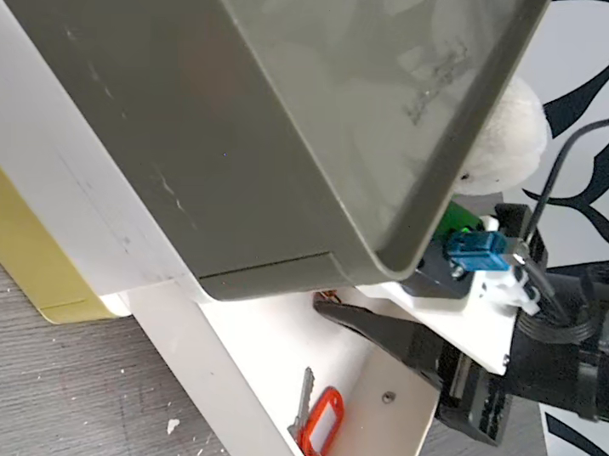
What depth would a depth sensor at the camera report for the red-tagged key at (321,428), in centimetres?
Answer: 35
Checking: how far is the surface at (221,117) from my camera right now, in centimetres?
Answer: 15
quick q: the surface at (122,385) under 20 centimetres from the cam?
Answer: no
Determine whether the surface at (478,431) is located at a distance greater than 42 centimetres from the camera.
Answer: no
